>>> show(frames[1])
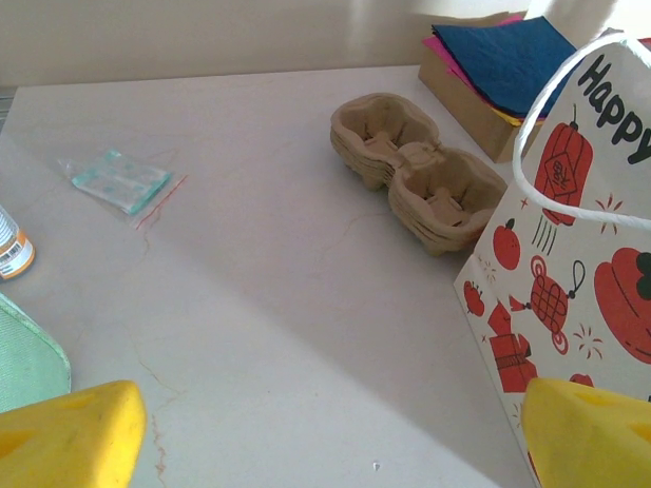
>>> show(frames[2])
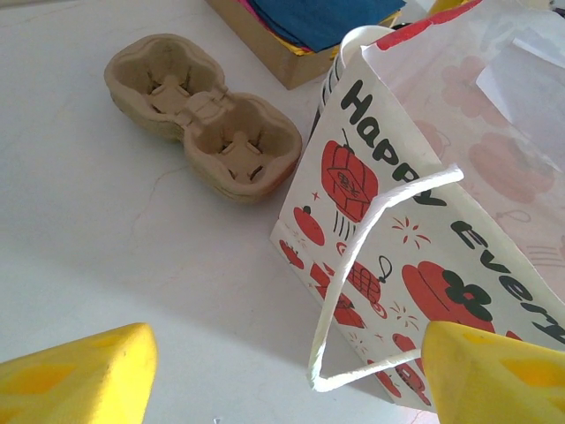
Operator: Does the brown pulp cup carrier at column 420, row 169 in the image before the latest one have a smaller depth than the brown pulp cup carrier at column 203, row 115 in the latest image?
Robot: no
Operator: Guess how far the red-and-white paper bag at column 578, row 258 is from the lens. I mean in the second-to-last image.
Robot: 0.239 meters
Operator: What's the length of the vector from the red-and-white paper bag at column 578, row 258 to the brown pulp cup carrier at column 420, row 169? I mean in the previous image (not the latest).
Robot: 0.208 meters
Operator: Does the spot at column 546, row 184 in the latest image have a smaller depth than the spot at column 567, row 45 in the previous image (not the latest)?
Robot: yes
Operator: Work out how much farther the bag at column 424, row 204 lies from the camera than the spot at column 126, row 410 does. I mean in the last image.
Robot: 0.077 meters
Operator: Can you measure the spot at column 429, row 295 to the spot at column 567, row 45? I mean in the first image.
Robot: 0.453 meters
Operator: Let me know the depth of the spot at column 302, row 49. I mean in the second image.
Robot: 0.417 meters
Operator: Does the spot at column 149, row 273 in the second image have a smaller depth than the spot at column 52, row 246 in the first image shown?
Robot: yes
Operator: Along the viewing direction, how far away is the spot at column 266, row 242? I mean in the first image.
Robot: 0.436 meters
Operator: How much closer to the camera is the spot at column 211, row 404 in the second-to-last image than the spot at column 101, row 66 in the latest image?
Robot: 0.088 meters
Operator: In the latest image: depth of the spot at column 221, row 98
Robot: 0.365 meters
